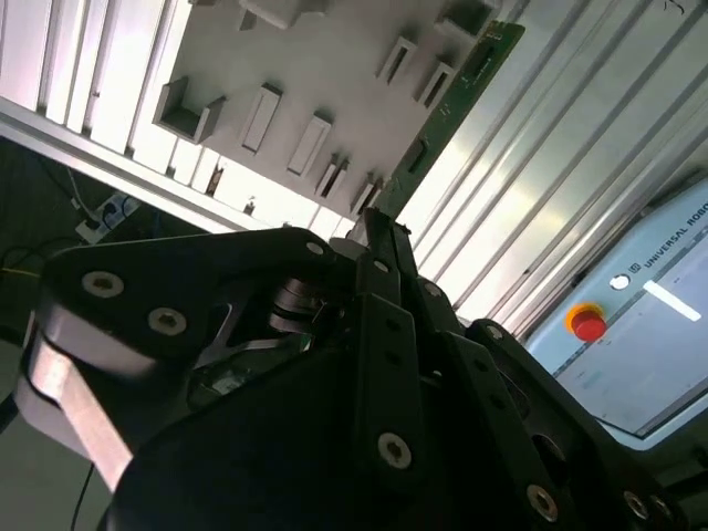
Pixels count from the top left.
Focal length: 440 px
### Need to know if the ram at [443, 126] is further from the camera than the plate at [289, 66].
Nope

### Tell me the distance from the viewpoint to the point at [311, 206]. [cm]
Roughly 42.2 cm.

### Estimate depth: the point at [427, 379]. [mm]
99 mm or so.

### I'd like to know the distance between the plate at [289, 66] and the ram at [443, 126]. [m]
Around 0.223 m.

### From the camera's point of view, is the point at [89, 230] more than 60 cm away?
Yep

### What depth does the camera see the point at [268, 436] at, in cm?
Somewhere near 6.6 cm.

